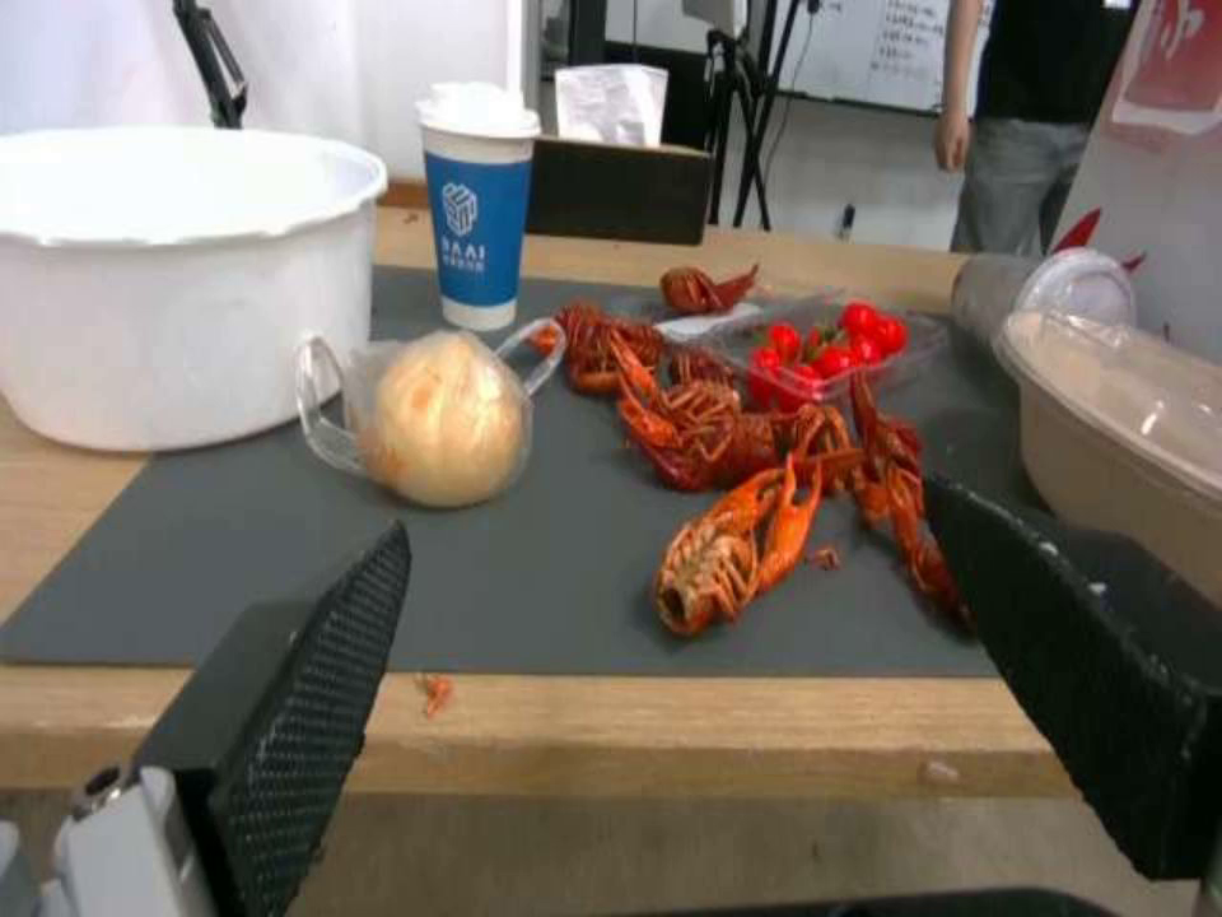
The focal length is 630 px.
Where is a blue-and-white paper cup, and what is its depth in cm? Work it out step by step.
Location: (477, 129)
Edge pixels: (431, 211), (527, 199)
Apparent span = sqrt((527 - 431)**2 + (211 - 199)**2) = 97 px
True span ~ 6.7 cm
Distance from the camera = focal length * true span / apparent span = 630 * 6.7 / 97 = 43.5 cm
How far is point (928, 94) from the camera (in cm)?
240.1
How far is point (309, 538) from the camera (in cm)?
28.3
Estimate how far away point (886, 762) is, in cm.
23.3
